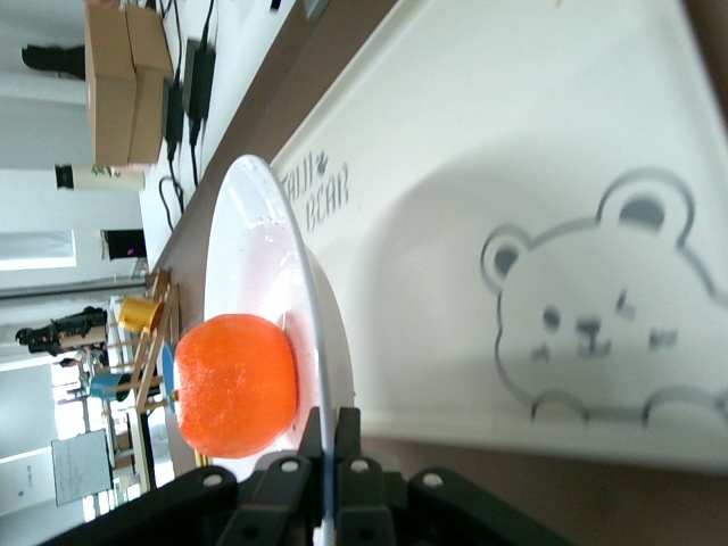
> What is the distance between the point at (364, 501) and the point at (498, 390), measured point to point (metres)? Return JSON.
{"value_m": 0.156}
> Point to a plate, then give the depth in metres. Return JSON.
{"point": [272, 261], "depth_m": 0.226}
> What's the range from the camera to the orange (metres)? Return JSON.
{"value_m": 0.198}
